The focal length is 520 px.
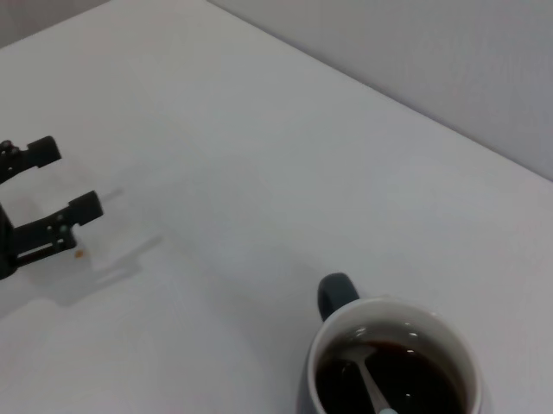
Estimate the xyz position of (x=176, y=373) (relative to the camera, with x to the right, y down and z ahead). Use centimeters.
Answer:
(-6.7, 10.5, 33.5)

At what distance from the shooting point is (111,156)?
0.47 m

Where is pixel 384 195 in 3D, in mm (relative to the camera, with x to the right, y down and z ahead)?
(83, -10, 423)

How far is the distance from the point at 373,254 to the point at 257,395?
5.24 inches

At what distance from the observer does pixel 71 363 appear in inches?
13.47

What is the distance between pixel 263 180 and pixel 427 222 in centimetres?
13.6

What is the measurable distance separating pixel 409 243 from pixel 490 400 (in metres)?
0.12

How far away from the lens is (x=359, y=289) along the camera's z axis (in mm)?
368

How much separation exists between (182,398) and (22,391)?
0.335ft

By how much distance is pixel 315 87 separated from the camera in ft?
1.69

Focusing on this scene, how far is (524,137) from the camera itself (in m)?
0.42

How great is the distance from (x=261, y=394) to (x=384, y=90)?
0.983 ft

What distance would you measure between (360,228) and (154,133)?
0.703ft

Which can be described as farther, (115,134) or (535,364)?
(115,134)

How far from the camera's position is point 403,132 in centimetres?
46.9

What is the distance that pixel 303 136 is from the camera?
0.47m

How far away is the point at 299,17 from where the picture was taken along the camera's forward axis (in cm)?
50.5

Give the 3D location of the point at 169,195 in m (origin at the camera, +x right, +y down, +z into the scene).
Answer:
(-0.093, -0.011, 0.433)

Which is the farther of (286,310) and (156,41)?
(156,41)

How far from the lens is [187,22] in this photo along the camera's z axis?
60.7cm
